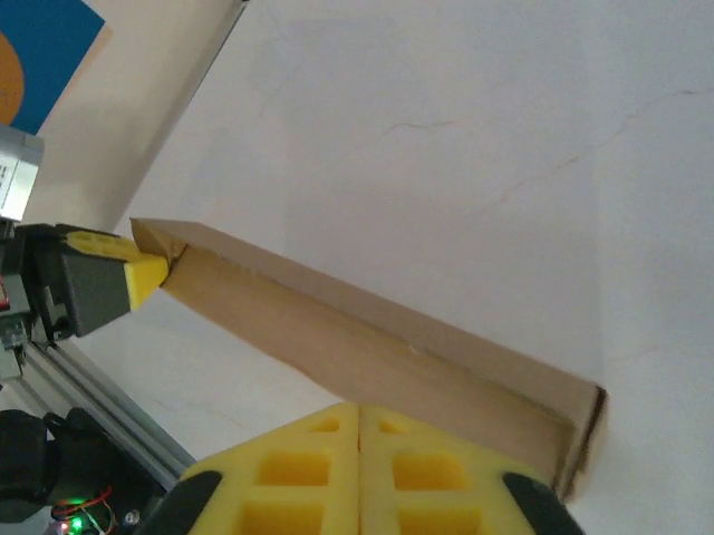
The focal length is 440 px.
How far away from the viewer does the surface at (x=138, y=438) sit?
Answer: roughly 0.492m
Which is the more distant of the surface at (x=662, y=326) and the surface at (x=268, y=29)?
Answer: the surface at (x=268, y=29)
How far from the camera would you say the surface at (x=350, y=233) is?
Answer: roughly 0.453m
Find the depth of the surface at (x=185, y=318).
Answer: roughly 0.522m
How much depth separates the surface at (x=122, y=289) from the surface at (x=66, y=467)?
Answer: roughly 0.157m
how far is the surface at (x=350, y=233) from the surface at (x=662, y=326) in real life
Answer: roughly 0.275m
